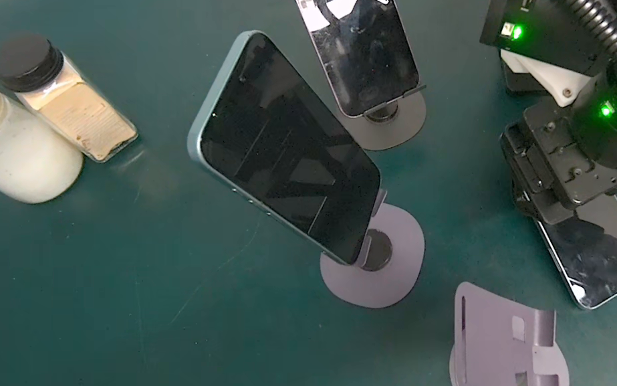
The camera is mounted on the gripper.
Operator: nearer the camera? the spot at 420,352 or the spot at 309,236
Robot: spot at 309,236
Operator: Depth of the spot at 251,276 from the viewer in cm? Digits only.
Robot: 39.1
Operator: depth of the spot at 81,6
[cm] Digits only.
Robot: 57.3
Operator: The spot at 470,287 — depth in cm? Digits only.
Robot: 23.7
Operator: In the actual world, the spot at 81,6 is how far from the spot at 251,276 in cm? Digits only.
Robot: 37.0
